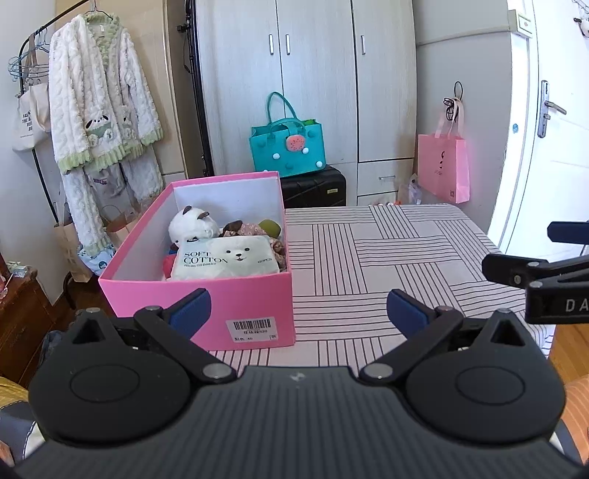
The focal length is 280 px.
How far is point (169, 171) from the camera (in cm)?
127.0
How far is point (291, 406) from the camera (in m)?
0.045
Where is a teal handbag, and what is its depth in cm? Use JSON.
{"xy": [289, 147], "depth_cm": 103.5}
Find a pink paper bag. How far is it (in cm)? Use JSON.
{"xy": [442, 158], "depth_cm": 101.0}
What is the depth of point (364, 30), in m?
1.002
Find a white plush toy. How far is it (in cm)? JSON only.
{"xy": [193, 223], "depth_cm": 39.3}
